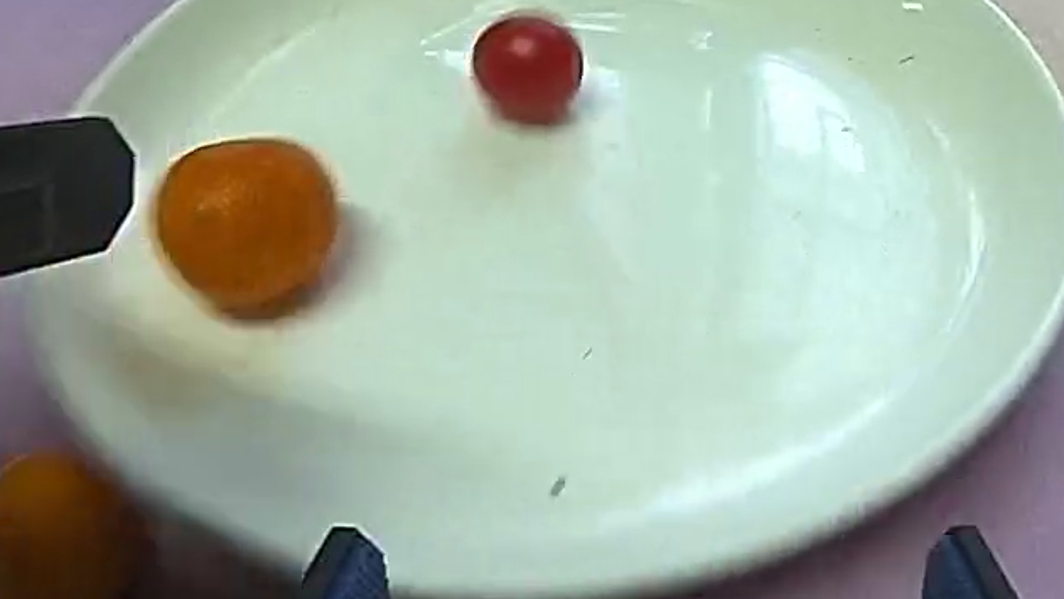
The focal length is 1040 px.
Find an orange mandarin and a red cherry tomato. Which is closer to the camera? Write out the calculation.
Orange mandarin: at (245, 225), depth ≈ 21.2 cm
Red cherry tomato: at (528, 70), depth ≈ 26.5 cm
Compare the depths: 21.2 < 26.5
Closer to the camera: orange mandarin
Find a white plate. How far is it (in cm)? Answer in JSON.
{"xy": [823, 314], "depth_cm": 23.0}
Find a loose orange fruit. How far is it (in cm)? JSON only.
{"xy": [56, 542], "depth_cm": 16.8}
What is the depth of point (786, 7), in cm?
30.3
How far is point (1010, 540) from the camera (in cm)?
19.5
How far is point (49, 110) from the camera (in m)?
0.30
